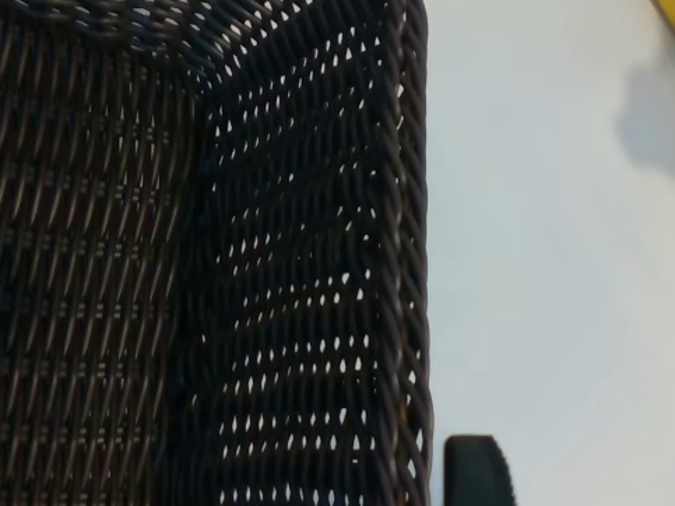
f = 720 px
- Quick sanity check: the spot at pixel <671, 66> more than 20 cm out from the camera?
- Yes
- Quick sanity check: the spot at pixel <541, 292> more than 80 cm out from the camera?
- No
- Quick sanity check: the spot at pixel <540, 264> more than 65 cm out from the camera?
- No
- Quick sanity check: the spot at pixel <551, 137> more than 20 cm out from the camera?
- Yes
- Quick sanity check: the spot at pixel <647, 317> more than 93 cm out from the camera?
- No
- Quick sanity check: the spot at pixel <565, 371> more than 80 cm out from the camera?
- No
